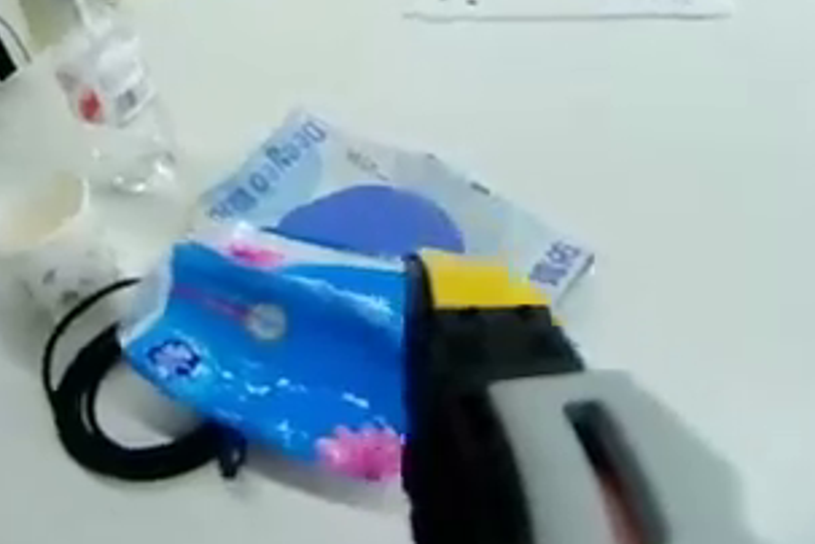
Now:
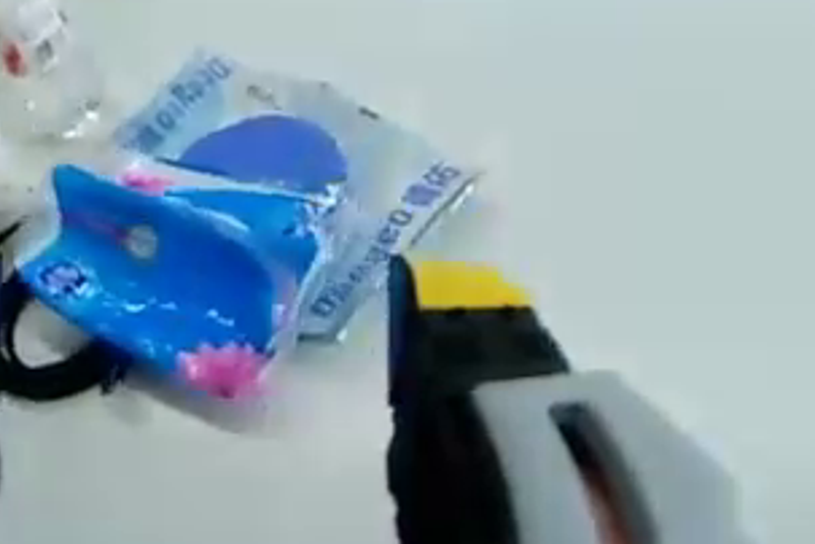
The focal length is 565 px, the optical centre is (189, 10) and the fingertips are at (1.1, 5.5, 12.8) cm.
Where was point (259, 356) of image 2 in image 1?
[400, 440]
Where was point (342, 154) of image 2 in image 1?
[457, 229]
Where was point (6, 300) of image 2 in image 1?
[85, 366]
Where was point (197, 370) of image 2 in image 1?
[340, 456]
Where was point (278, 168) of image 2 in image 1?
[391, 241]
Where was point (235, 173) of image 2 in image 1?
[345, 245]
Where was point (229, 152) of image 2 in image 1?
[335, 220]
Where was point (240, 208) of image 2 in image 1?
[372, 287]
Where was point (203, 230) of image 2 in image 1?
[342, 312]
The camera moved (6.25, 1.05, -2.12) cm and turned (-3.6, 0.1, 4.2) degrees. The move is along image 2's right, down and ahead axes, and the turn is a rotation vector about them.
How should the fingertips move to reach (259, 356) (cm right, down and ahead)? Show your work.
Same point in image 1: (400, 440)
Lens distortion: too large to triangulate
Estimated depth ≈ 17.8 cm
Right of the camera ≈ 2.6 cm
Down from the camera ≈ 12.7 cm
Offset = (right, down, depth) - fingertips = (2.6, 12.7, 17.8) - (1.1, 5.5, 12.8) = (1.5, 7.2, 5.0) cm
Is that point where the fingertips would close? no
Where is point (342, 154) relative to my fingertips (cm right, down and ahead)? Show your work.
Same point in image 1: (457, 229)
Lens distortion: too large to triangulate
Estimated depth ≈ 26.9 cm
Right of the camera ≈ 7.7 cm
Down from the camera ≈ 7.2 cm
Offset = (right, down, depth) - fingertips = (7.7, 7.2, 26.9) - (1.1, 5.5, 12.8) = (6.6, 1.7, 14.1) cm
Is that point where the fingertips would close? no
